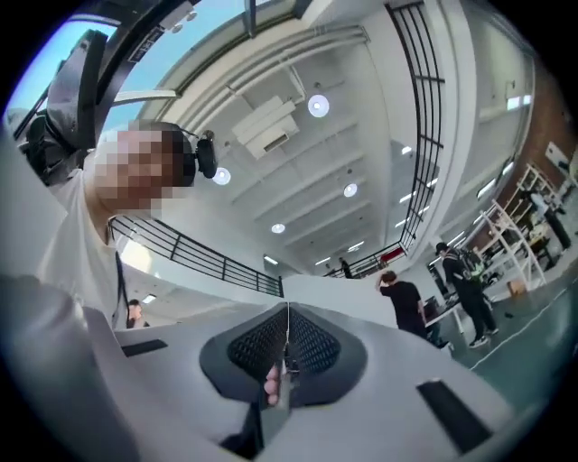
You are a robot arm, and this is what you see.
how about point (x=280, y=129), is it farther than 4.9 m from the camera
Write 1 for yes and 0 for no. 0
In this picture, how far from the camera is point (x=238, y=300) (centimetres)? 338
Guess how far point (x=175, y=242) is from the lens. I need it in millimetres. 2563
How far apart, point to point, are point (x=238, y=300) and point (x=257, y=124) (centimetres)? 439
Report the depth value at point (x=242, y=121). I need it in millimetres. 2403
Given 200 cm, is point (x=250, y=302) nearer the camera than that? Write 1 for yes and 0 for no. 0
